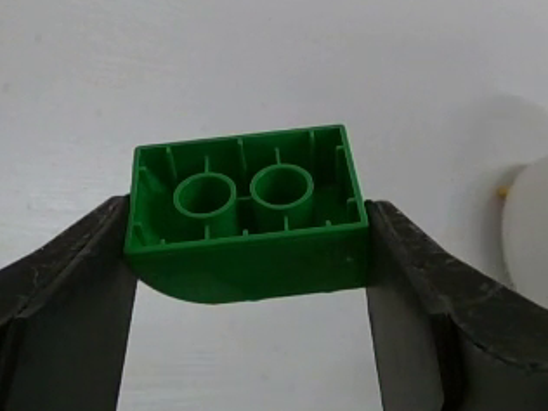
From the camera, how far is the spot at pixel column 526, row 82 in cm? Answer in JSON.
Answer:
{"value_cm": 60.1}
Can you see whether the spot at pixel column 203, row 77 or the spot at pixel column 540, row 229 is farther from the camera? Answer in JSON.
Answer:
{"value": "spot at pixel column 540, row 229"}
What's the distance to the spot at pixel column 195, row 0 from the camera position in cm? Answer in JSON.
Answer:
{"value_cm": 42.9}
